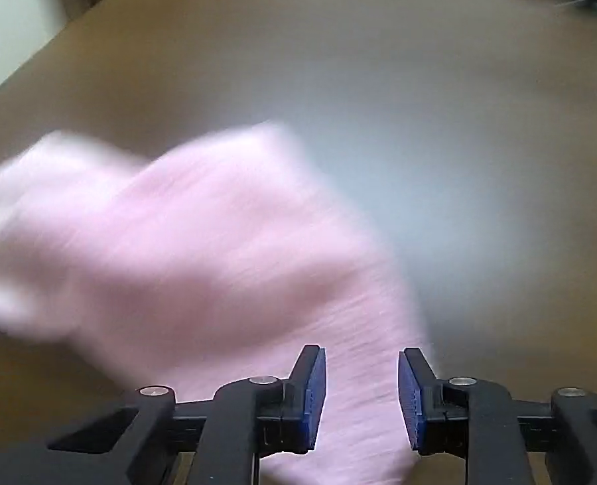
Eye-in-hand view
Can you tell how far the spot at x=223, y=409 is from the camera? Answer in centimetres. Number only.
8.8

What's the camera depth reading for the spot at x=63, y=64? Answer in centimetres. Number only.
45.1

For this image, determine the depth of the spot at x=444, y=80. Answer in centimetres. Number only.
38.2

